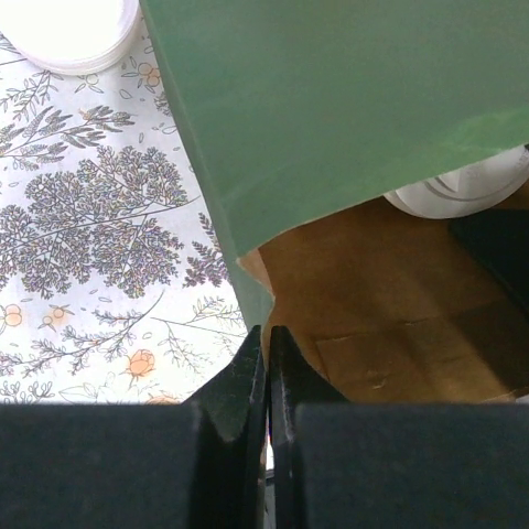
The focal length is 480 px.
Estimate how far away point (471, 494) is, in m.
0.030
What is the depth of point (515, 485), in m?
0.031
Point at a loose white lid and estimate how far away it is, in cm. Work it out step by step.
Position in the image: (69, 33)
Edges: (8, 38), (132, 38)
Span in pixels = 132 − 8 = 124 px
Real span ≈ 7.7 cm
Distance = focal length × real span ÷ span in pixels = 480 × 7.7 ÷ 124 = 29.8 cm
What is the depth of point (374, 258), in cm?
24.2
